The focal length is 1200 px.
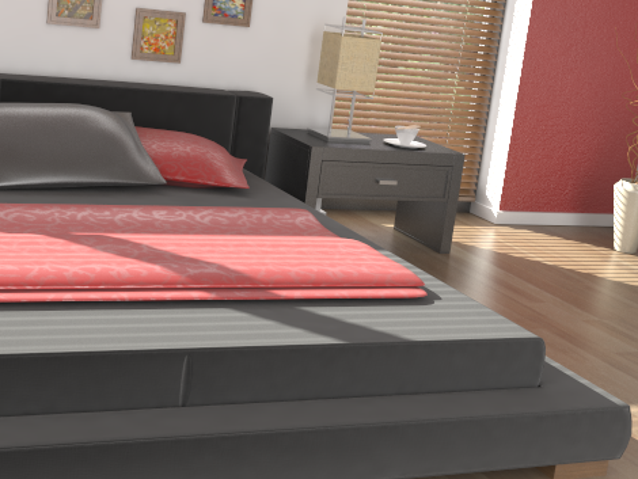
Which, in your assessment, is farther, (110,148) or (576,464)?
(110,148)

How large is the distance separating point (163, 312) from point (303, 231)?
0.92 meters

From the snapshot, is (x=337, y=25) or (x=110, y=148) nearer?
(x=110, y=148)

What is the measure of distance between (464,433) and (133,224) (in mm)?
1193

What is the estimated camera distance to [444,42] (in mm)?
5589

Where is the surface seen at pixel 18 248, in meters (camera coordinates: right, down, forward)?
(-0.72, 0.02, 2.91)

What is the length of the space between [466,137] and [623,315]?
62.7 inches

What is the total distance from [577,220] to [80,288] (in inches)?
145

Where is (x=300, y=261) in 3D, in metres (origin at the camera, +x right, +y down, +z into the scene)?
(-0.05, 0.06, 3.14)

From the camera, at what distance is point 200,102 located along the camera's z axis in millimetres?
4635

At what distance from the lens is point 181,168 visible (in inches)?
160

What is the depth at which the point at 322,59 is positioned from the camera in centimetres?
485

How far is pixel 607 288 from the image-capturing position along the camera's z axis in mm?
4787

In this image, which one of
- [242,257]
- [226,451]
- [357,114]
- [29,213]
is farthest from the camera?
[357,114]

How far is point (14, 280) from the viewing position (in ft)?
8.84

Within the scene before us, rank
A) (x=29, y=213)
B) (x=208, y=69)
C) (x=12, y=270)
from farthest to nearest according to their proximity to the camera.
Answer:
(x=208, y=69), (x=29, y=213), (x=12, y=270)

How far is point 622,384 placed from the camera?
3.64 metres

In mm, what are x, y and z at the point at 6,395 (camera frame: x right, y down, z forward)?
(-609, 303, 2369)

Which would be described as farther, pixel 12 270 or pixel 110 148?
pixel 110 148

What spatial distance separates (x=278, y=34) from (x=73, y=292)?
2.41m

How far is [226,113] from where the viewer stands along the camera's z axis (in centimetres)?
469

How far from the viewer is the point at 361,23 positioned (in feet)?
17.6

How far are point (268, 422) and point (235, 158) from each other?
2.05 m
